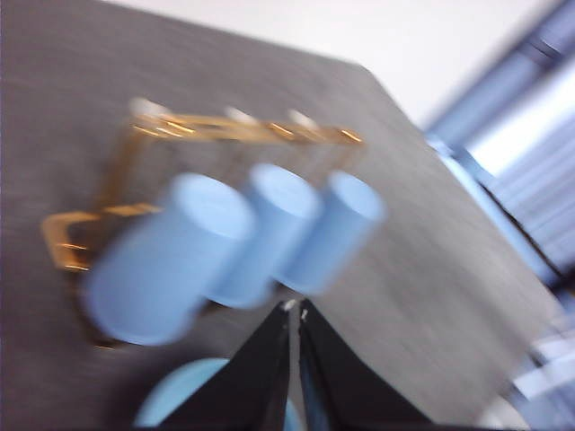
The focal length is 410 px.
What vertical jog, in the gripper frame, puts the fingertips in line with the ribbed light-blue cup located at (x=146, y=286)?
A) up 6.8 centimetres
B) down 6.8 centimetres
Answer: B)
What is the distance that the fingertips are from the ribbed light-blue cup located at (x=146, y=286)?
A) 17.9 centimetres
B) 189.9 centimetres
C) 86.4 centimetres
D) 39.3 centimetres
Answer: A)
